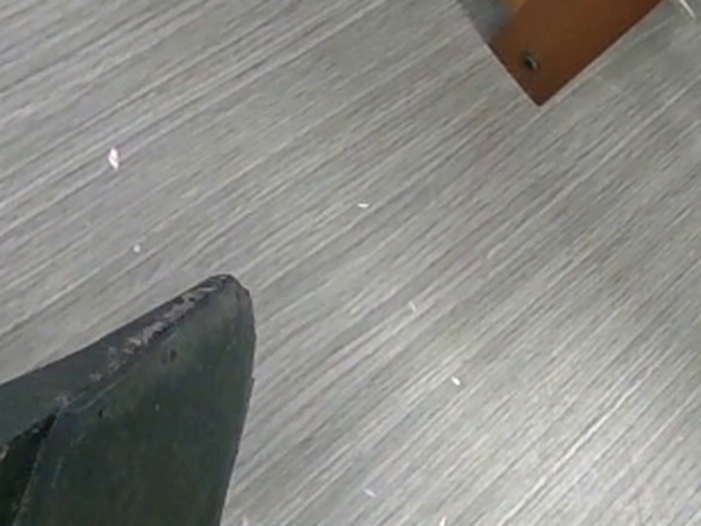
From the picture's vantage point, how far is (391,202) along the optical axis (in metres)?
0.322

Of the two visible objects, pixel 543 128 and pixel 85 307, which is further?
pixel 543 128

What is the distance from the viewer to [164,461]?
0.396ft

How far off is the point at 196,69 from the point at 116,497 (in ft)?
0.742

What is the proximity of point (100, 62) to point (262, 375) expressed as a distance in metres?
0.107

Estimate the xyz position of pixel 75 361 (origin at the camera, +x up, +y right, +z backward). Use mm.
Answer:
(-11, -29, -116)

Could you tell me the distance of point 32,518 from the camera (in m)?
0.092

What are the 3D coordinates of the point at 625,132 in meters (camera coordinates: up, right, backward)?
(0.048, 0.101, -0.347)

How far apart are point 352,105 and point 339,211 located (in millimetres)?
37

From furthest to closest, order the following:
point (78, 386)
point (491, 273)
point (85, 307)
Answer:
point (491, 273), point (85, 307), point (78, 386)

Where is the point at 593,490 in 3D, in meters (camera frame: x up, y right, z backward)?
(-0.074, 0.079, -0.317)

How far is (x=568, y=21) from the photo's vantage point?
0.297 metres

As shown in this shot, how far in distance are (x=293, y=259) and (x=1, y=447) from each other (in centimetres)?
22.2

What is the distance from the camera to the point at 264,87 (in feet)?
1.051

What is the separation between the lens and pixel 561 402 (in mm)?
321

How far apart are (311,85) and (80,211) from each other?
8.1 centimetres

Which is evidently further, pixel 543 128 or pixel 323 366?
pixel 543 128

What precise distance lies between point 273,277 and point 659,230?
0.454 feet

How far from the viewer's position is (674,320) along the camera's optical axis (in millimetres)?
336

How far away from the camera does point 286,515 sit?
29.6 cm

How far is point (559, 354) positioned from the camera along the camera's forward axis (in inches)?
12.76

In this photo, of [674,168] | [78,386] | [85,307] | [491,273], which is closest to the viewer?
[78,386]

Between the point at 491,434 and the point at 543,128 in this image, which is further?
the point at 543,128
